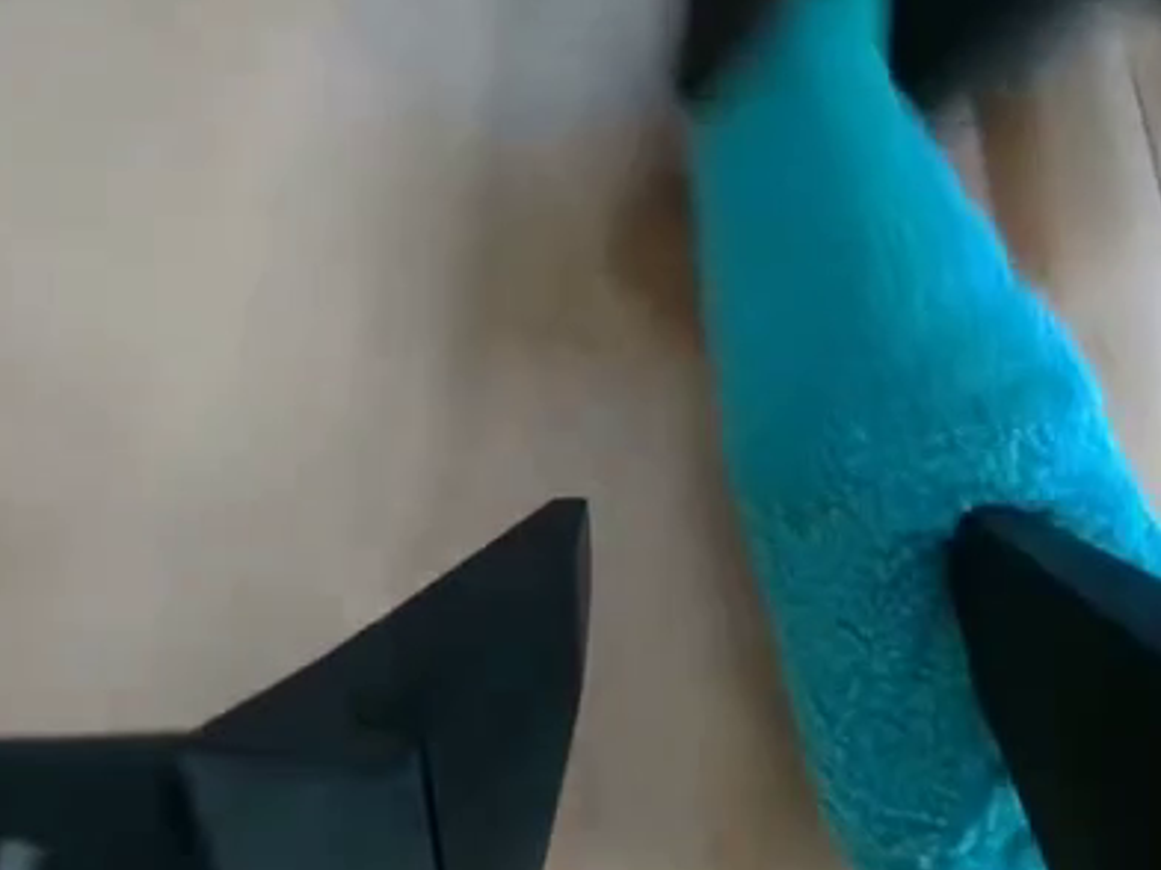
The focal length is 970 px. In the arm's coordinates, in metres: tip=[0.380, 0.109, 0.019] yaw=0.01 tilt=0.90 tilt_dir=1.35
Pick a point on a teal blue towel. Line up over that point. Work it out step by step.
Teal blue towel: pixel (901, 380)
Spot straight below the gripper: (759, 553)
Gap right in the image ≈ 0.012 m
Gap up in the image ≈ 0.016 m
Image right, in the arm's axes = (cos(yaw), sin(yaw)) = (cos(0.01), sin(0.01)) = (1.000, 0.010)
Image up, in the arm's axes = (-sin(yaw), cos(yaw)) = (-0.010, 1.000)
Move = gap right · image right + gap up · image up = 0.012 · (1.000, 0.010) + 0.016 · (-0.010, 1.000) = (0.012, 0.016) m
Goal = tip + move = (0.380, 0.109) + (0.012, 0.016) = (0.392, 0.125) m
Length of the move = √(0.012² + 0.016²) = 0.02000 m
Lined up before the move (within 0.02 m)? 0.02000 ≥ 0.02, so no
